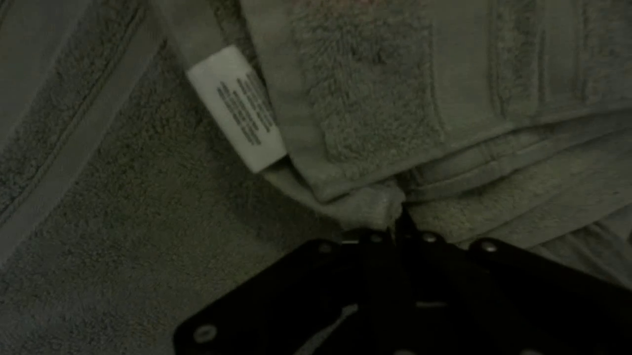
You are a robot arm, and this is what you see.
Input: how big is the white printed label at pixel column 236, row 109 lengthwise
a) 5.0 cm
b) 7.4 cm
Output: a) 5.0 cm
Input: how wide would u say the white printed label at pixel column 236, row 109 is
Output: 2.3 cm
Input: How far is the white printed label at pixel column 236, row 109 from me, looking through this camera?
a) 28.2 cm
b) 102.0 cm
c) 14.8 cm
d) 53.6 cm
Output: c) 14.8 cm
